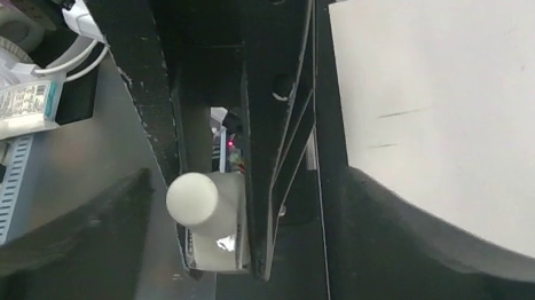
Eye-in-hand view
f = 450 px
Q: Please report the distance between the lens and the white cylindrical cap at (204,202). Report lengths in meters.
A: It's about 0.150 meters away.
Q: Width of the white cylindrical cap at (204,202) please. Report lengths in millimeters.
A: About 26 millimeters, judging by the image.
